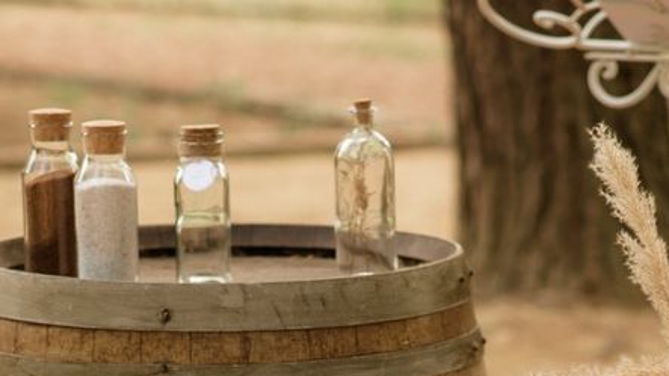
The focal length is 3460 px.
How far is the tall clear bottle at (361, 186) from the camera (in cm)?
588.3
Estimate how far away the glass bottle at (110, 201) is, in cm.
554.6
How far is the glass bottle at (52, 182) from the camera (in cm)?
570.5
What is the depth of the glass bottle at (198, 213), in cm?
570.9
